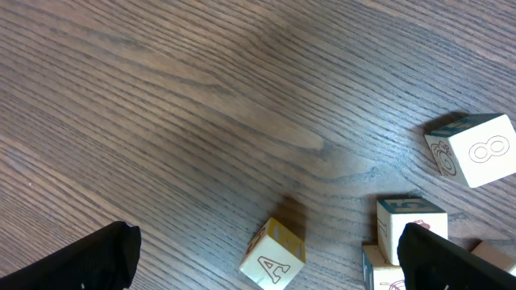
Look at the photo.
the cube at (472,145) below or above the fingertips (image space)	above
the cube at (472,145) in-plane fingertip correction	11.3cm to the right, 1.2cm up
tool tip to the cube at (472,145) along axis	5.3cm
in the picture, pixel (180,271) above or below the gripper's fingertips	below
